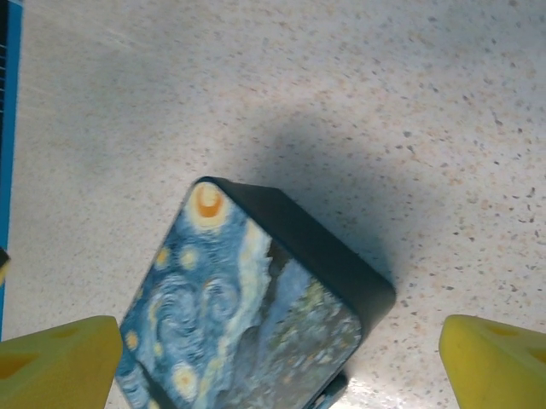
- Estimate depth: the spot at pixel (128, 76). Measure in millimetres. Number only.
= 368
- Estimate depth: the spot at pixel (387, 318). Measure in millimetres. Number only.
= 213
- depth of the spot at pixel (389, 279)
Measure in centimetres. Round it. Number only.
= 21
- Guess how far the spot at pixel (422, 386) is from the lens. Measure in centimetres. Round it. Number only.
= 20
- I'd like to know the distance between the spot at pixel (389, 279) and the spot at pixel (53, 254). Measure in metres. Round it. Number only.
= 0.45
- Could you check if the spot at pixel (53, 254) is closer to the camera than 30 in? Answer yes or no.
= Yes
